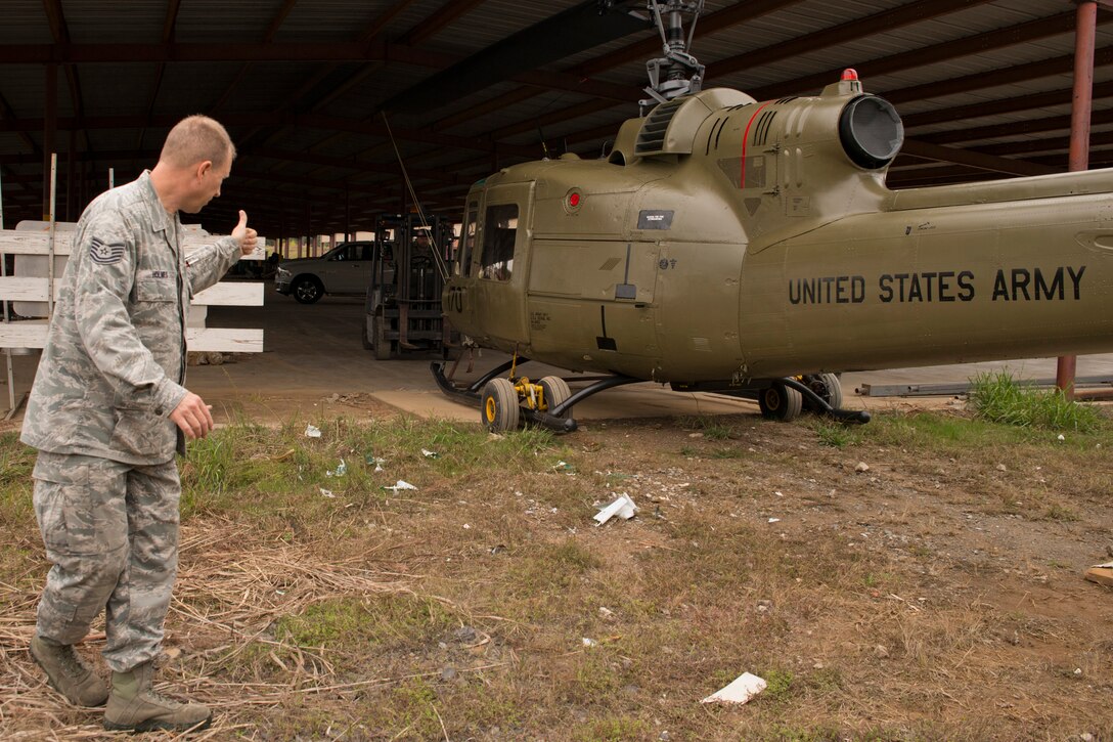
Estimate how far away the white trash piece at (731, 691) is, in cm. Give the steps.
Edge pixels: (702, 703), (749, 673)
True size ≈ 20.4 cm
Size in the image = √((749 - 702)² + (703 - 673)²) = 56 px
Focal length ≈ 880 px
Distance = focal length × true size / size in the image = 880 × 20.4 / 56 = 320.6 cm
